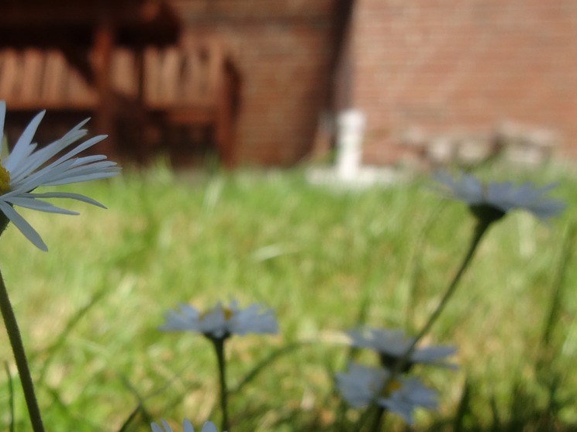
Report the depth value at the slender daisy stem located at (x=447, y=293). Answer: ~17.3 cm
